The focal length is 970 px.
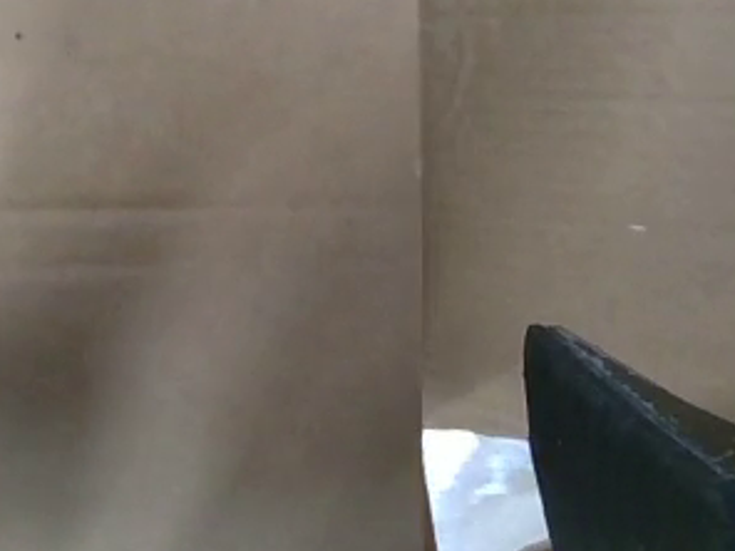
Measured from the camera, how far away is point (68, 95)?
0.411 ft

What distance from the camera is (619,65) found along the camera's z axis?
7.84 inches

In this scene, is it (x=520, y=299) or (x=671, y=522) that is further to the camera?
(x=520, y=299)

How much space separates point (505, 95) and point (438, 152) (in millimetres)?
18

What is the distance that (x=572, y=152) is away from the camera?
0.673 ft

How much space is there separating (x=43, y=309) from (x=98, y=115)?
0.03 meters

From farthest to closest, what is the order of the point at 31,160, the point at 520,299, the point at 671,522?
1. the point at 520,299
2. the point at 31,160
3. the point at 671,522

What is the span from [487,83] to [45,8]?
10.4cm

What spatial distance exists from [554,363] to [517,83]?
0.08 meters

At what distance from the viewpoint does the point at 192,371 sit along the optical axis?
136mm

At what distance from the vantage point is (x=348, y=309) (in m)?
0.13

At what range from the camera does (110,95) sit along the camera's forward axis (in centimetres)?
12.5

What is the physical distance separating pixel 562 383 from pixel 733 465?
38mm

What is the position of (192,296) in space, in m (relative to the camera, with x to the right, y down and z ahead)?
(-0.024, 0.003, 0.133)

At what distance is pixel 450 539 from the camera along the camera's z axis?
0.23 meters

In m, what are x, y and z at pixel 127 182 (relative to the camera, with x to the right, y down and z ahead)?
(-0.032, -0.013, 0.128)

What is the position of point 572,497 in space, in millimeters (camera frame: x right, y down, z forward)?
(26, 28, 128)

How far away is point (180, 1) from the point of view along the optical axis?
0.12 m

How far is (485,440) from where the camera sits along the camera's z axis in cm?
22.5

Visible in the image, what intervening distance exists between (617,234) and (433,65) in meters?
0.05

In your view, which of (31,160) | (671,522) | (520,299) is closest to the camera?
(671,522)

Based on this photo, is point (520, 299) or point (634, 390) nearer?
point (634, 390)
